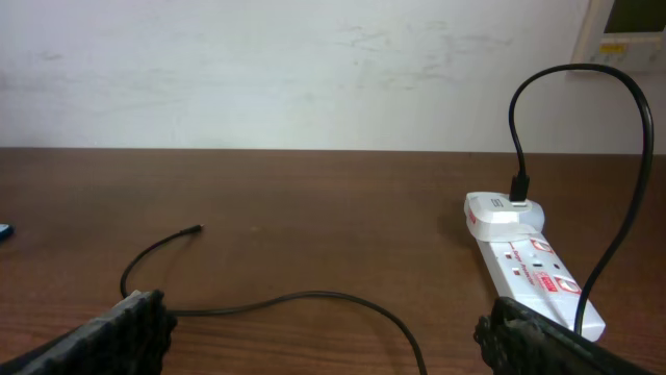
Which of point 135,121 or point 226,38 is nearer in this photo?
point 226,38

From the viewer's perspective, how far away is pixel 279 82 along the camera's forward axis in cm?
58.3

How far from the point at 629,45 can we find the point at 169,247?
696 millimetres

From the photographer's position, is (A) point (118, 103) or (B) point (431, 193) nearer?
(B) point (431, 193)

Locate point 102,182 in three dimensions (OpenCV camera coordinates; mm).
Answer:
(-369, -6, 543)

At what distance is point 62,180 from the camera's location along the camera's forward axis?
551 mm

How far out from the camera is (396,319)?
29.5 cm

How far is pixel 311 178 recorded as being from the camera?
536 mm

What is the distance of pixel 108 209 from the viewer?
0.47 m

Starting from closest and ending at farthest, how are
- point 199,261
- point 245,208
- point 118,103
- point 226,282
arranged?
1. point 226,282
2. point 199,261
3. point 245,208
4. point 118,103

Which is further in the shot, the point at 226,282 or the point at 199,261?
the point at 199,261

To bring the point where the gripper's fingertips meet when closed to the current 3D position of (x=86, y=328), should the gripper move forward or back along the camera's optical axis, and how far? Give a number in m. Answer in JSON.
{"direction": "back", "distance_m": 0.026}

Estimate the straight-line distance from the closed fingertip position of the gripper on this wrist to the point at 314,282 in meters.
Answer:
0.25

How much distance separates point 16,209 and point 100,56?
28.7cm

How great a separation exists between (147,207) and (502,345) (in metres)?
0.49

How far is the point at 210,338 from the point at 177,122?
468 mm

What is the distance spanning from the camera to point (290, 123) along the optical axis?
0.62 m

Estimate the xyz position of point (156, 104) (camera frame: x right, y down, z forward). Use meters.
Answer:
(-0.320, -0.151, 0.620)

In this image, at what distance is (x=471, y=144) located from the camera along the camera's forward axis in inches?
23.85

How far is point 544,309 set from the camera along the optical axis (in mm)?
273

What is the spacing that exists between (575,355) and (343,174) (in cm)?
48.5

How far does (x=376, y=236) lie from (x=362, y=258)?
0.140 ft

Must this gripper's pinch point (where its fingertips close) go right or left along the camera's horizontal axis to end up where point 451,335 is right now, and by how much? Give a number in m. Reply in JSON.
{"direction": "right", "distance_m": 0.102}

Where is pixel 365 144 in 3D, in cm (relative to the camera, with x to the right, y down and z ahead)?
(6.6, -7.8, 62.4)

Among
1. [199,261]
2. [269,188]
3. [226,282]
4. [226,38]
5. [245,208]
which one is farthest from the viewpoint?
[226,38]

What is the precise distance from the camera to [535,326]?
0.244 feet

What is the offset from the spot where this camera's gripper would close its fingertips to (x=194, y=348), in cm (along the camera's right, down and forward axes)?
(-11.2, 9.9, 18.2)
